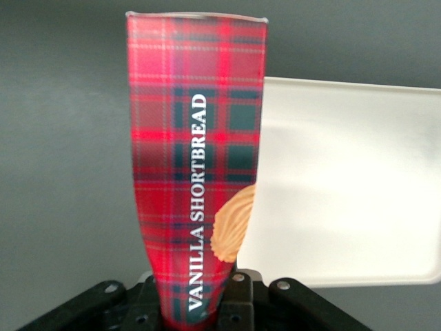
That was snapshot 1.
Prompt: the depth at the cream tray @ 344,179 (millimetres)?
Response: 354 mm.

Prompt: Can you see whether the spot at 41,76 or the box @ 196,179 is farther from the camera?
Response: The spot at 41,76.

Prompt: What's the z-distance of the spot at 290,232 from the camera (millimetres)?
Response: 354 mm.

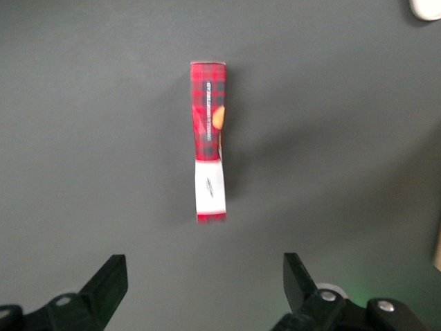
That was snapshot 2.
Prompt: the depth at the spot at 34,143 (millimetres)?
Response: 423 mm.

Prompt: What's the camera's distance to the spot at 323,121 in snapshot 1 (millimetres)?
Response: 344 mm.

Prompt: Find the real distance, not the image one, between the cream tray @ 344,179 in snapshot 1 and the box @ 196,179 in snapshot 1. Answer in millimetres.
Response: 316 mm.

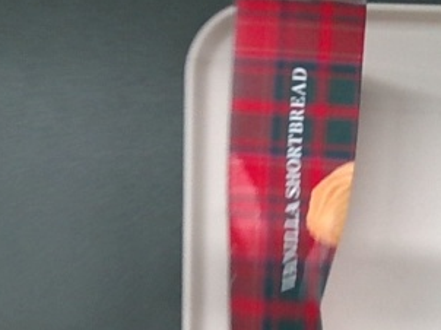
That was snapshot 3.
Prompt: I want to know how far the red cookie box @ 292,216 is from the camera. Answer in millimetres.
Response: 174 mm.

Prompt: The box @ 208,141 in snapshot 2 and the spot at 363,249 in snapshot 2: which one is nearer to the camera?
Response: The box @ 208,141 in snapshot 2.

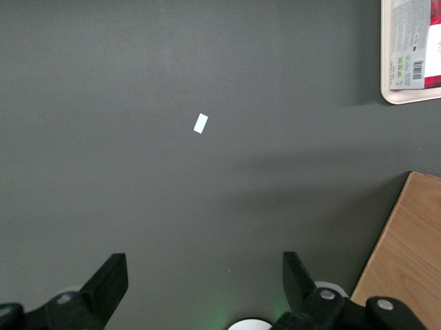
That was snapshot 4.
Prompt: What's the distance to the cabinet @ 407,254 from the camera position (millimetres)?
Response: 509 mm.

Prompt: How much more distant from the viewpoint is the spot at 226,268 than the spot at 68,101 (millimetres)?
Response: 101 mm.

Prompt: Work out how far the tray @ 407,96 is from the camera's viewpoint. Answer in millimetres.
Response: 516 mm.

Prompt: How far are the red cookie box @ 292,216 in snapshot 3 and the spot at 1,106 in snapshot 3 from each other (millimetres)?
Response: 174 mm.

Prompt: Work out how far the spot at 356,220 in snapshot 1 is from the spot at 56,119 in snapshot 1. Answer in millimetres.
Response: 403 mm.

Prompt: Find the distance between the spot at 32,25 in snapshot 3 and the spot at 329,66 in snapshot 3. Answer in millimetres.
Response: 169 mm.

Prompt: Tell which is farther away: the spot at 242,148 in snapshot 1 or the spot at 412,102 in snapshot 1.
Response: The spot at 412,102 in snapshot 1.

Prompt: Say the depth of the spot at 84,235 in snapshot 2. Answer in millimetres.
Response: 482 mm.

